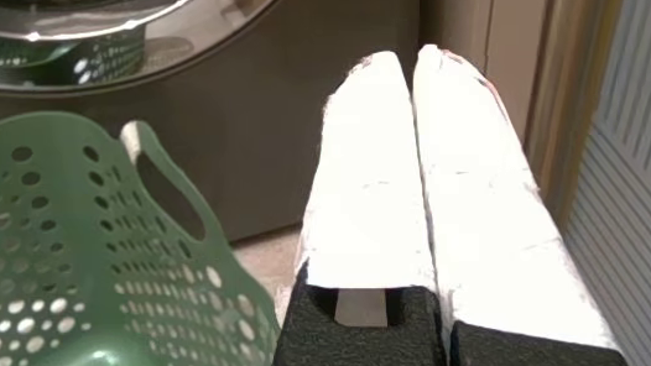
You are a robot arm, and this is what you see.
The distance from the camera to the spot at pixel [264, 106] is 855 millimeters.
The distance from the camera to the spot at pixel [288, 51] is 813 millimeters.
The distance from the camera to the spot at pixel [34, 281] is 815 millimeters.
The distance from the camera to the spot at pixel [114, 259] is 812 millimeters.
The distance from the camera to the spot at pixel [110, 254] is 811 millimeters.
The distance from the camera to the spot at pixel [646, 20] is 418 millimeters.
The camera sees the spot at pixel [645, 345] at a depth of 506 millimeters.
